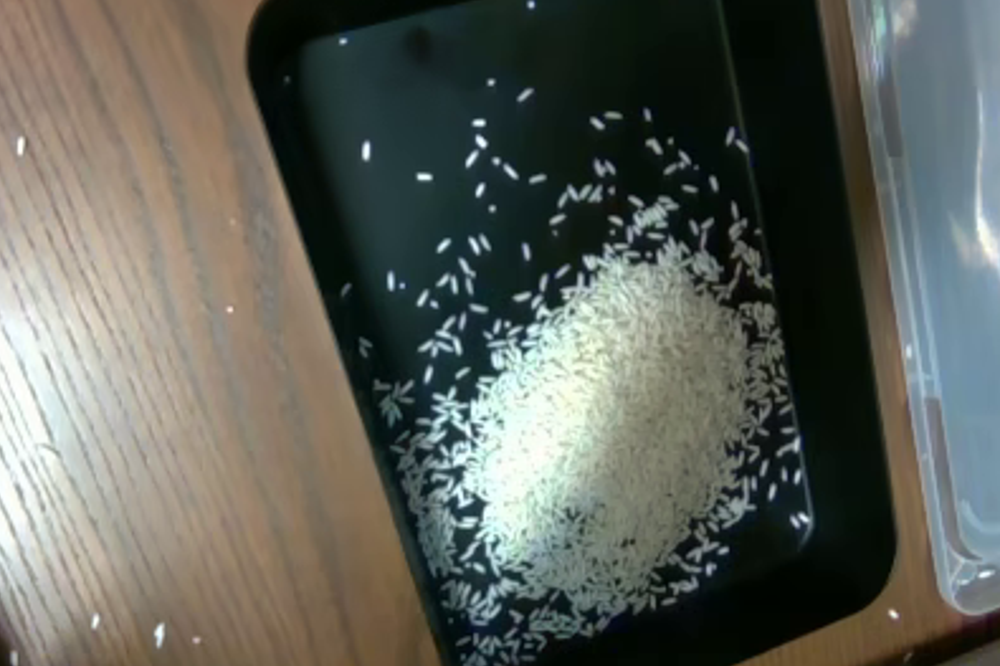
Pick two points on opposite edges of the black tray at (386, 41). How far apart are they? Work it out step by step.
True size ≈ 18.9 cm
Opposite edges: (352, 383), (845, 222)
Apparent size = √((845 − 352)² + (383 − 222)²) = 519 px
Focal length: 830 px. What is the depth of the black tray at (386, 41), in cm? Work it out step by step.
Depth = focal length × true size / apparent size = 830 × 18.9 / 519 = 30.2 cm
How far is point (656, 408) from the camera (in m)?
0.329
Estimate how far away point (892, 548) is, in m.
0.329
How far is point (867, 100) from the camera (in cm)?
32.2
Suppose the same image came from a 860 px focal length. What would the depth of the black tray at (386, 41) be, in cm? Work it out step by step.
Depth = focal length × true size / apparent size = 860 × 18.9 / 519 = 31.3 cm
